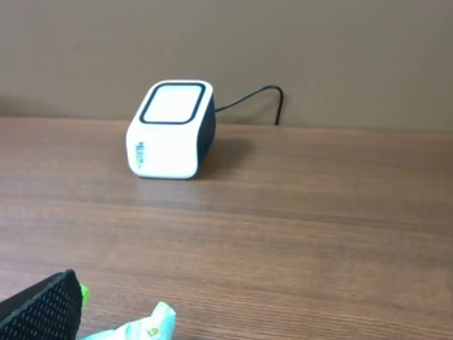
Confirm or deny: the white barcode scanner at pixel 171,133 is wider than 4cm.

Yes

